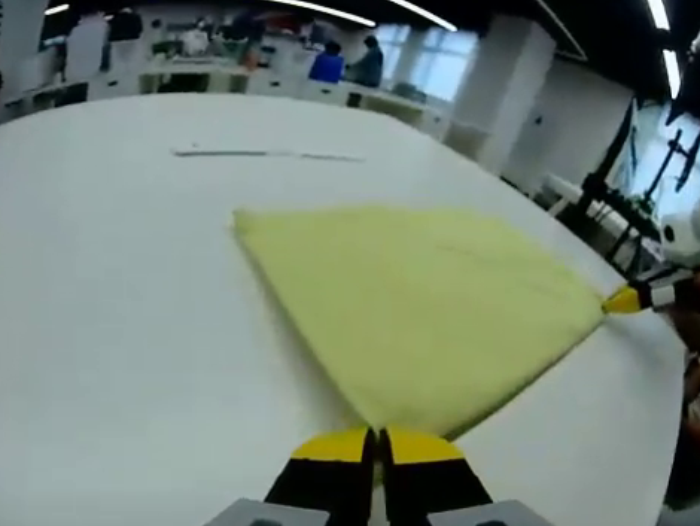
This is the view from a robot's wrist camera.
Of the two, point (481,257) and point (180,209), the one nearest the camera is point (180,209).
In this image, the depth of point (376,507) is roughly 100 mm.
By my estimate, point (466,45) is 3918 mm from the camera.
The yellow-green garment @ (425,301) has a depth from the camera of 217 mm.
